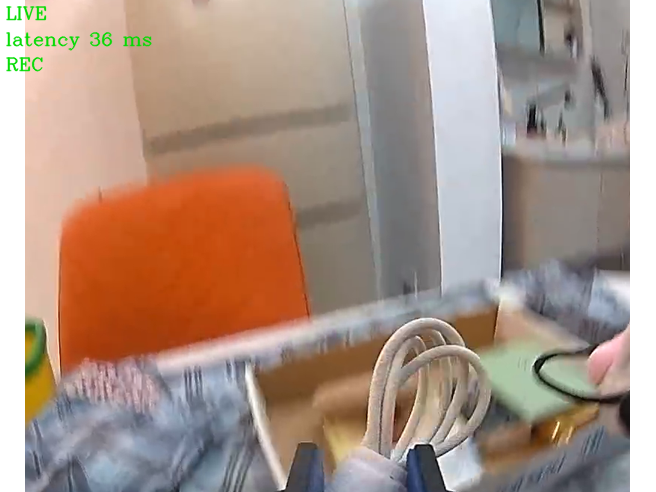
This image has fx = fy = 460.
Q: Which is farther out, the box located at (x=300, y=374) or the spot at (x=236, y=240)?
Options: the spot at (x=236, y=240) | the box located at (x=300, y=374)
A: the spot at (x=236, y=240)
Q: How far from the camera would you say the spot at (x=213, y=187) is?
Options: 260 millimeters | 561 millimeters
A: 561 millimeters
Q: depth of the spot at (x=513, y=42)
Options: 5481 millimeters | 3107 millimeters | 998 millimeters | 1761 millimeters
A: 1761 millimeters
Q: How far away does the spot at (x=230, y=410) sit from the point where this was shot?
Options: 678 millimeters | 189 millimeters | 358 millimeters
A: 358 millimeters
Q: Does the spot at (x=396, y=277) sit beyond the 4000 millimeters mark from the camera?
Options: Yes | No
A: No
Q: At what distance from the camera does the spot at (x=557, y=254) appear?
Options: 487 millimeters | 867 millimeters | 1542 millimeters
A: 1542 millimeters
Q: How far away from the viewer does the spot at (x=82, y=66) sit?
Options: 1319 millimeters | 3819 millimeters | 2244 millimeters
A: 1319 millimeters
